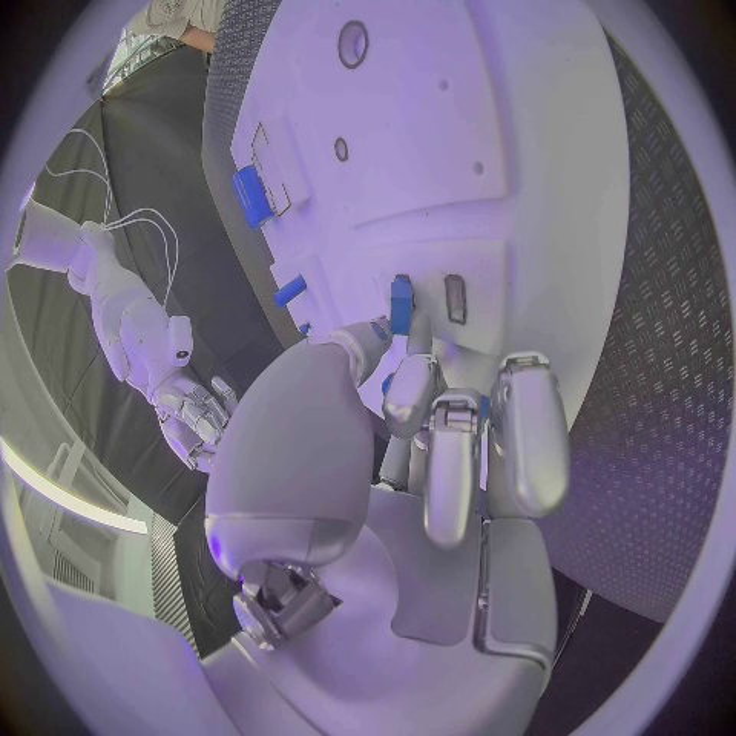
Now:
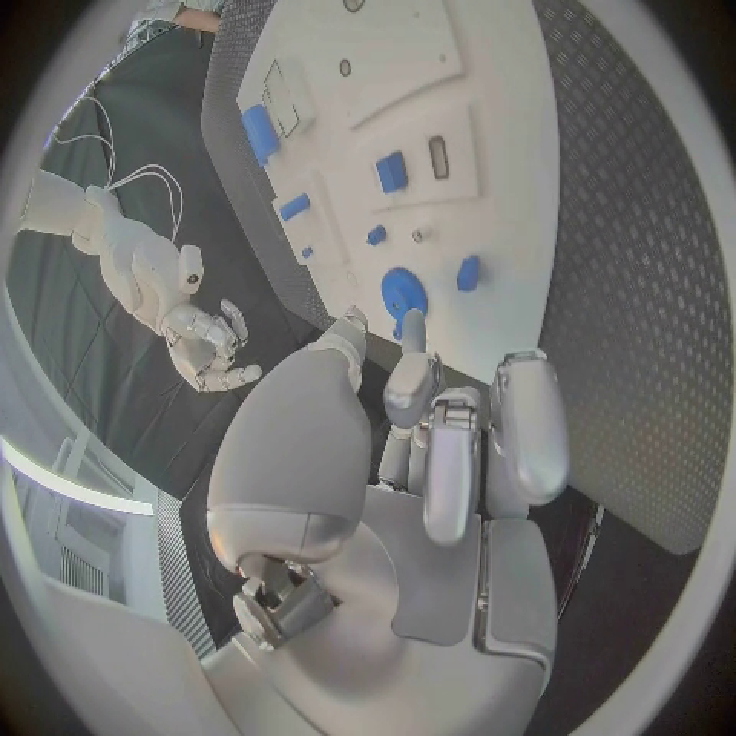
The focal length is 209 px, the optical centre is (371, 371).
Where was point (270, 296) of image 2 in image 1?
[271, 332]
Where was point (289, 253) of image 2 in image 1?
[288, 312]
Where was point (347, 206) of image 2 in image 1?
[347, 301]
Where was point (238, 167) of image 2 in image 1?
[237, 216]
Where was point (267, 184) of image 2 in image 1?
[264, 245]
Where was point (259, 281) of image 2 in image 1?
[261, 316]
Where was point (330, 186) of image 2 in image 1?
[329, 275]
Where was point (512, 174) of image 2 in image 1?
[541, 336]
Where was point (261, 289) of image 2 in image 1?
[262, 323]
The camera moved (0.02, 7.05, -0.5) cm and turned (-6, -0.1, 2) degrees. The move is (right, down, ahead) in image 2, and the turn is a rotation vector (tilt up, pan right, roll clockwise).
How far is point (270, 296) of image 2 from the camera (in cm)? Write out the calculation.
In image 1: (271, 332)
Lens distortion: too large to triangulate
Depth by eye ≈ 112.0 cm
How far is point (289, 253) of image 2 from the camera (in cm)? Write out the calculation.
In image 1: (288, 312)
Lens distortion: too large to triangulate
Depth by eye ≈ 41.5 cm
